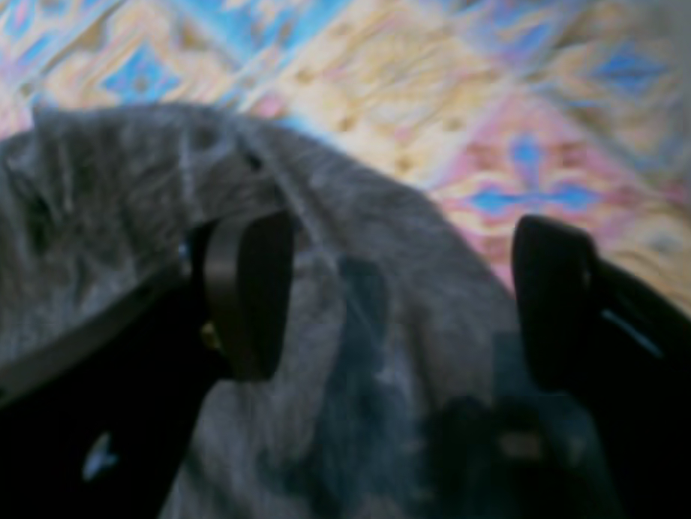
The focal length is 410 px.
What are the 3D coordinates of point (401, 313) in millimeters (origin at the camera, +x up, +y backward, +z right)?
(-21, -156, 22)

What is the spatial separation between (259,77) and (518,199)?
0.135 m

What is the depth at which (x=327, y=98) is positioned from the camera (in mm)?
197

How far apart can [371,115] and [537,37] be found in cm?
9.4

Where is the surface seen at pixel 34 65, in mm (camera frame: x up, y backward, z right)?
(91, -209, -144)

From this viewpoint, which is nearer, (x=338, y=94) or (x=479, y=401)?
(x=479, y=401)

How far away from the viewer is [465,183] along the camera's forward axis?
0.185 metres

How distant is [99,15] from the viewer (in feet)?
0.694

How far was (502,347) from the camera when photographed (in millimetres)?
153

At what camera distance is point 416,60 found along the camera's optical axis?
0.197 meters

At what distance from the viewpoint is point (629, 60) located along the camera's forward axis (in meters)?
0.190

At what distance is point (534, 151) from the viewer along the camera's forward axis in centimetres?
18.5

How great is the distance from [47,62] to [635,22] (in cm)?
28.9

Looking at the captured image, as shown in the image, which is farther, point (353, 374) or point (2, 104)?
point (2, 104)

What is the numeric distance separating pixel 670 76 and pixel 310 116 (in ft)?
0.593

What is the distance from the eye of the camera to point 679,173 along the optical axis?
17.9 cm

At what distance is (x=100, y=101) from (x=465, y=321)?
0.193 m

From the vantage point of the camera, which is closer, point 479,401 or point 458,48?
point 479,401

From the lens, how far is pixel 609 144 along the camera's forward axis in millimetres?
184

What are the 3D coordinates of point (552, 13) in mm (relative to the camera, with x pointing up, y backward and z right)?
(125, -197, 105)

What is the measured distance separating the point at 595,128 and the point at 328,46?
0.135m
